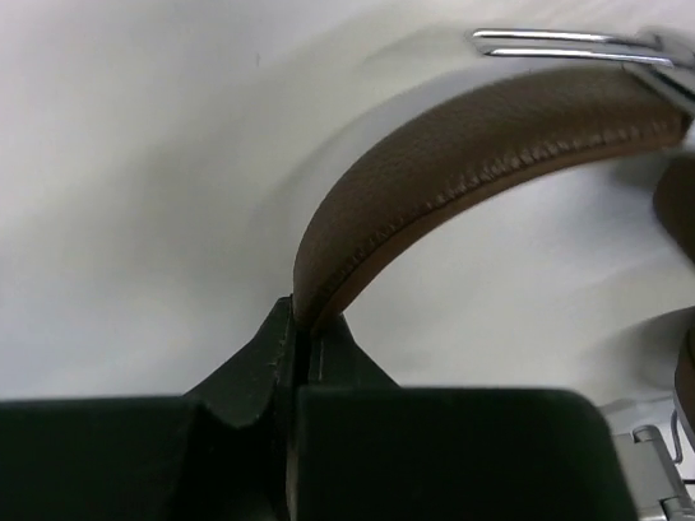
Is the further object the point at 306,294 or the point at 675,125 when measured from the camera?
the point at 306,294

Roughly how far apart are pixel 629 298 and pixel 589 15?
92 millimetres

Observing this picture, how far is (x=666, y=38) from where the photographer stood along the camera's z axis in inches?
4.94

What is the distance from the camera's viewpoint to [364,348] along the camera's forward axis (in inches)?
7.17

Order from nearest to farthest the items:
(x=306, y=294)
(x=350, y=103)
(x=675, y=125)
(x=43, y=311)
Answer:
(x=675, y=125), (x=306, y=294), (x=350, y=103), (x=43, y=311)

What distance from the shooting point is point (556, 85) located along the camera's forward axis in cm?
9.8

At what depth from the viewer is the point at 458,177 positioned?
0.095 meters

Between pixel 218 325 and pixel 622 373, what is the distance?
14.8 cm

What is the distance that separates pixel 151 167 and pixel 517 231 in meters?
0.113

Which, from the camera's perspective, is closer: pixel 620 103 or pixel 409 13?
pixel 620 103

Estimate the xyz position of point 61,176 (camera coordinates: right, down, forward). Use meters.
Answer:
(-0.087, -0.026, 0.149)

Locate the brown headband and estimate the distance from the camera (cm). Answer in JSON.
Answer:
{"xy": [471, 171], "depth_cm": 9.4}

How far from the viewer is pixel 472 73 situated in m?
0.131

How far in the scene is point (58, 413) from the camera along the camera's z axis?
3.3 cm

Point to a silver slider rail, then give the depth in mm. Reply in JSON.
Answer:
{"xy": [587, 41], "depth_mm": 127}

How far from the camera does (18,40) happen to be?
128mm

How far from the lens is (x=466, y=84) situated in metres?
0.133

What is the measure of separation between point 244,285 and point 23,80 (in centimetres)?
8.7

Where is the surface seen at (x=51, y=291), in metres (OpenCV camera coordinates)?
(-0.104, 0.011, 0.172)
